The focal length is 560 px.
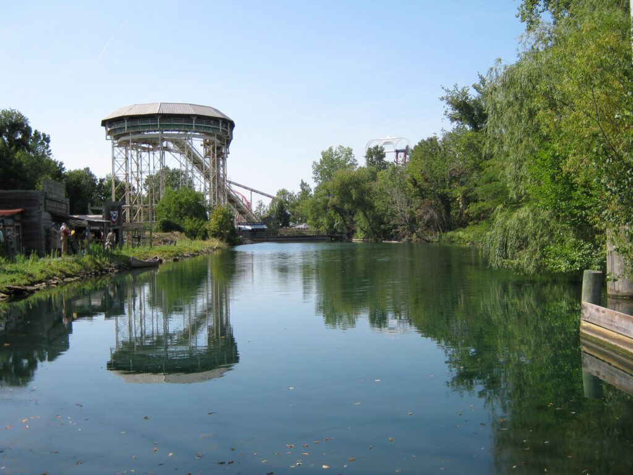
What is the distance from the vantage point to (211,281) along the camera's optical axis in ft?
84.8

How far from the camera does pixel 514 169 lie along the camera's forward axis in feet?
70.1

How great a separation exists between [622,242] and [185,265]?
96.9 ft

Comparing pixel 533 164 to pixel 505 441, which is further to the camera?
pixel 533 164

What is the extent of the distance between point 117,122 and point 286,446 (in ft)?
232

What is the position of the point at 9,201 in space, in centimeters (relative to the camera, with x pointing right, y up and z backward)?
(-1461, 172, -2662)

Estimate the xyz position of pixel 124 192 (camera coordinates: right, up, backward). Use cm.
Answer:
(-2716, 643, -7912)

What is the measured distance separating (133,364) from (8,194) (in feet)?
66.0

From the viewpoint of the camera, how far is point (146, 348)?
1177cm

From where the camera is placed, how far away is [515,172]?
839 inches

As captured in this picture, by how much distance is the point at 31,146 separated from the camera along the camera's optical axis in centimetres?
6166

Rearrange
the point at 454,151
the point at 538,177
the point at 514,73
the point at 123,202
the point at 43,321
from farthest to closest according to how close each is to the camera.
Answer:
the point at 123,202 → the point at 454,151 → the point at 514,73 → the point at 538,177 → the point at 43,321

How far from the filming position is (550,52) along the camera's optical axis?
19.5 metres

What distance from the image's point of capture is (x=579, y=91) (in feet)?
41.1

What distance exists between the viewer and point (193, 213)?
67000mm

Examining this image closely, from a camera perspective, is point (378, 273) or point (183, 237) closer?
point (378, 273)

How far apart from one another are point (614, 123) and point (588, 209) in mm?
5115

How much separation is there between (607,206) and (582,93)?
2.65 m

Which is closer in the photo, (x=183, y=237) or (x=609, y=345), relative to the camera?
(x=609, y=345)

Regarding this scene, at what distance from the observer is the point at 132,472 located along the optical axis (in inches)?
229

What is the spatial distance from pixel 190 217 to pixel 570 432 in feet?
206

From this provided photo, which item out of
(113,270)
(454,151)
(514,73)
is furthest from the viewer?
(454,151)

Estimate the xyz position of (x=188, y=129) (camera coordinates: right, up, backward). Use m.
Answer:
(-15.99, 13.51, -70.06)
